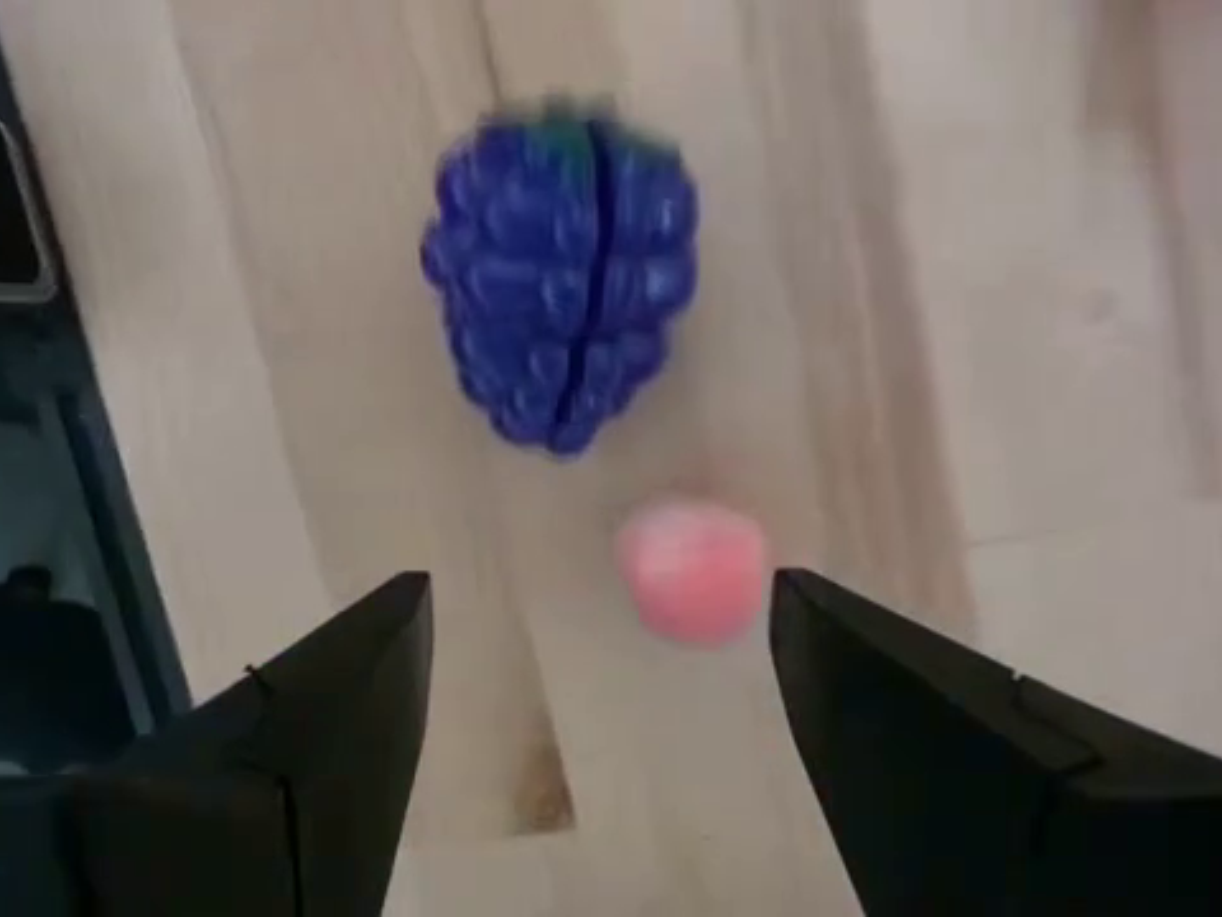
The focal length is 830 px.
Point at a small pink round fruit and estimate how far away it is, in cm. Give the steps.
Pixel: (688, 543)
Edge pixels: (692, 500), (692, 643)
Size in pixels = 643 - 500 = 143 px
True size: about 3.1 cm
Depth = focal length * true size / size in pixels = 830 * 3.1 / 143 = 18.0 cm
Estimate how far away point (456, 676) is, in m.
0.196
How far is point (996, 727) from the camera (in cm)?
6.3
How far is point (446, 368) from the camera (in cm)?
18.4
